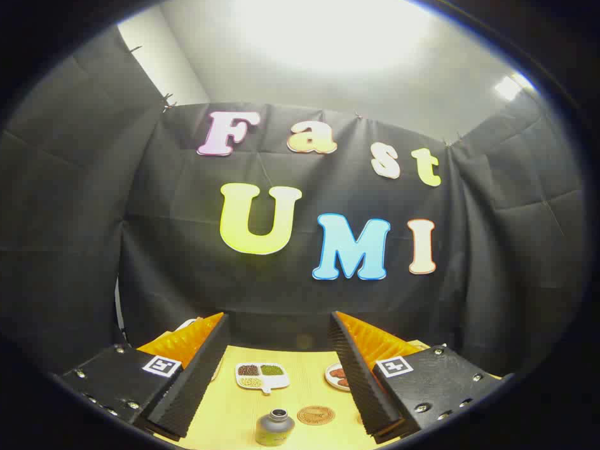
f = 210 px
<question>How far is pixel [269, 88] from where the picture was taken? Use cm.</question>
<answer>157.6</answer>
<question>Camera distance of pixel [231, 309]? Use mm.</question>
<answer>694</answer>
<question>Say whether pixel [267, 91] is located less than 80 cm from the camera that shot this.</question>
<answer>no</answer>
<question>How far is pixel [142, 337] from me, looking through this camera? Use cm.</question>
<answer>60.3</answer>
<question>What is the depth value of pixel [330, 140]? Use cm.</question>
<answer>93.8</answer>
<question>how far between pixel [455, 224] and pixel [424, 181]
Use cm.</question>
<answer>32.2</answer>
